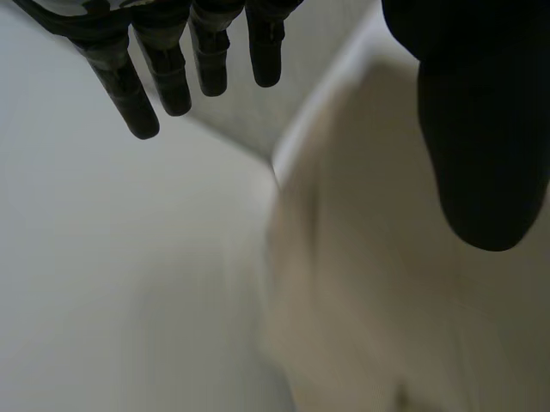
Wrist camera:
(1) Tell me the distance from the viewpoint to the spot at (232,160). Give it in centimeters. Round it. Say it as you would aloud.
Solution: fifty-nine centimetres
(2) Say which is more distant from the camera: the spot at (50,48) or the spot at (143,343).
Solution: the spot at (50,48)
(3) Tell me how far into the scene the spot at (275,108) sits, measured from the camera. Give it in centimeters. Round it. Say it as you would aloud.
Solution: sixty centimetres
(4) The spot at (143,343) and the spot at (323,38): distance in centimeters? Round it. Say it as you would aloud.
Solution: fifty-two centimetres
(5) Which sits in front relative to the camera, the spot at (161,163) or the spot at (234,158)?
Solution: the spot at (161,163)
